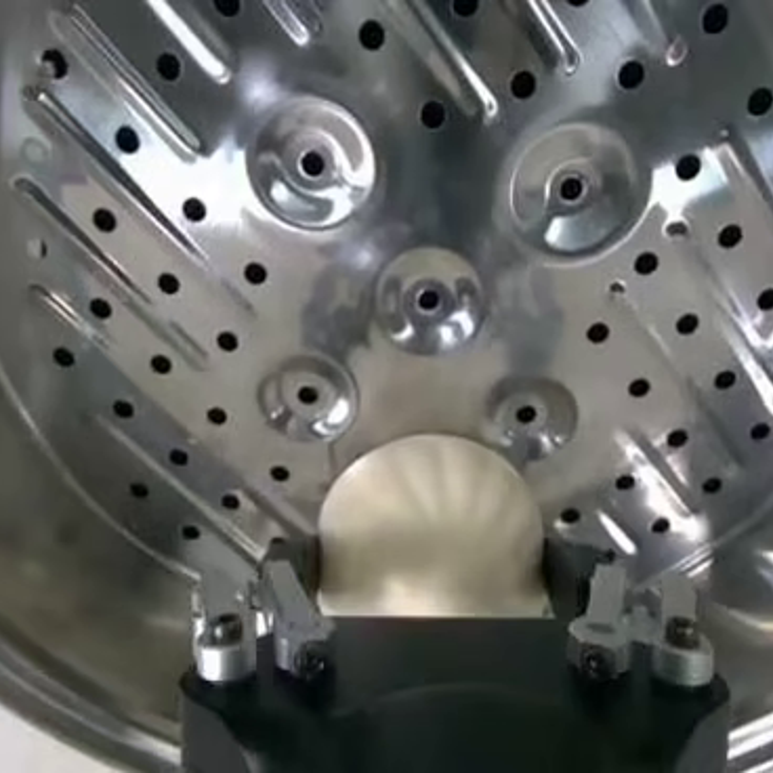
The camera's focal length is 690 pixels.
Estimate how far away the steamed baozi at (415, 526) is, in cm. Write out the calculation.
True size ≈ 7.6 cm
Edge pixels: (318, 526), (542, 526)
Size in pixels = 542 − 318 = 224 px
Depth = focal length × true size ÷ size in pixels = 690 × 7.6 ÷ 224 = 23.4 cm
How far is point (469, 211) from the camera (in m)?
0.20
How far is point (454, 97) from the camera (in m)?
0.18
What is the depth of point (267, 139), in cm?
18.7
